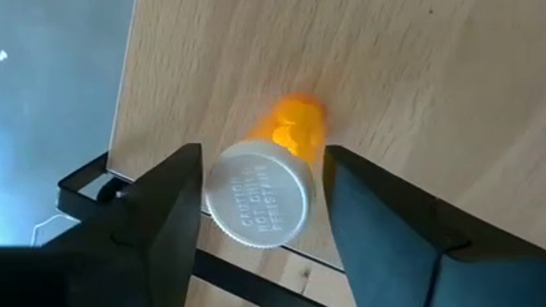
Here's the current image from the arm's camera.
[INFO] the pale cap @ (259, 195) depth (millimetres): 102
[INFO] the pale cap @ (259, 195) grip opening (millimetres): 26
